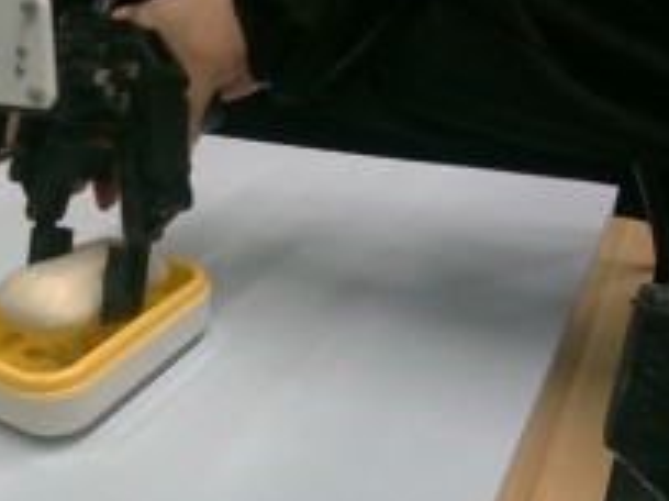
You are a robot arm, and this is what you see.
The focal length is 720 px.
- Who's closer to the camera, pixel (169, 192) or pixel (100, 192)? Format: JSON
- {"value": "pixel (169, 192)"}
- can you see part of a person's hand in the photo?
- yes, part of a hand is visible near the top left.
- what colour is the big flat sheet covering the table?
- white, a bit greyish
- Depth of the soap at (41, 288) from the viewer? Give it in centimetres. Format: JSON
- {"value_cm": 30.8}
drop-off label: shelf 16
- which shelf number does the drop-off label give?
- the label says shelf 16.
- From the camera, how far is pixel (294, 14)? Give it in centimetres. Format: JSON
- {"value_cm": 35.0}
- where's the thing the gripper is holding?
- it's in the container at the left, just inside the rim.
